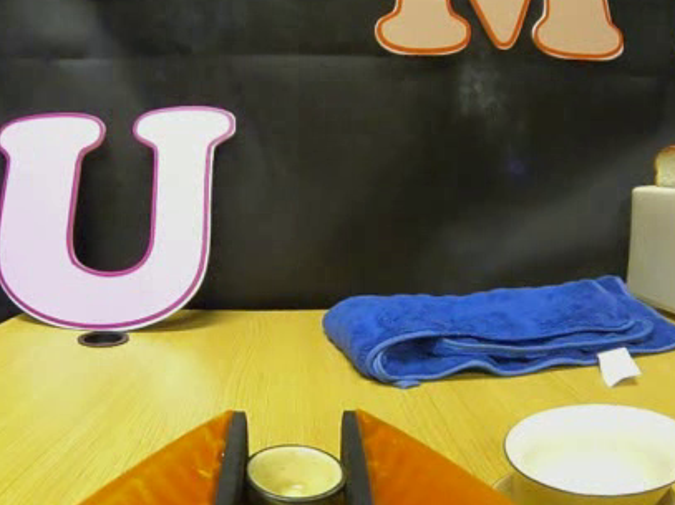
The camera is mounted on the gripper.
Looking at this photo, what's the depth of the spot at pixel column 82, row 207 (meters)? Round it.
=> 0.65 m
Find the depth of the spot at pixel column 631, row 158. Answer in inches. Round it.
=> 28 in
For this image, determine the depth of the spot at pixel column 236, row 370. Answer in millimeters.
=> 464 mm
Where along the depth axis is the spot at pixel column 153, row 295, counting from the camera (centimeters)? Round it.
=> 59 cm
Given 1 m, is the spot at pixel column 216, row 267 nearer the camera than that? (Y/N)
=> Y
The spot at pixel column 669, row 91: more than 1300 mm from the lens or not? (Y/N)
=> N
